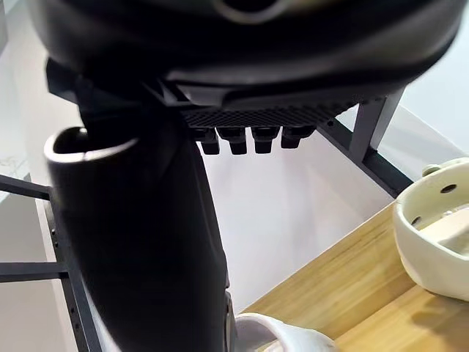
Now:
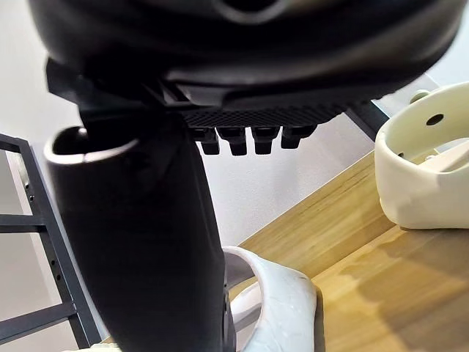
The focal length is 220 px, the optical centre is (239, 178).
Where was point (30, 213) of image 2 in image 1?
[54, 260]
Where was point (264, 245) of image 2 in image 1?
[284, 300]
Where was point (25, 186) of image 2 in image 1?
[51, 233]
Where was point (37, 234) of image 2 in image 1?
[59, 280]
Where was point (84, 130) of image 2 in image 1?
on the gripper
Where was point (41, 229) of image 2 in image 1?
[63, 275]
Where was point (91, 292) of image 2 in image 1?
on the gripper
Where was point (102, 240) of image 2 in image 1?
on the gripper
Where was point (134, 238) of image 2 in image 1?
on the gripper
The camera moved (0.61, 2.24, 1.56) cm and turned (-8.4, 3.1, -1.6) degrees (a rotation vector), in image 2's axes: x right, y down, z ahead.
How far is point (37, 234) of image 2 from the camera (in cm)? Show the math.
Same point in image 1: (59, 280)
Lens distortion: small
Corrected for the turn = (59, 280) rotated by (8.4, -3.1, 1.6) degrees = (46, 242)
Shift in x = 46 - 37 = 9 px, too small to triangulate
Estimated depth ≈ 44.9 cm
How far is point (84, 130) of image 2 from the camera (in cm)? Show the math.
Same point in image 1: it moves with the camera, so can't triangulate
Estimated depth ≈ 5.5 cm
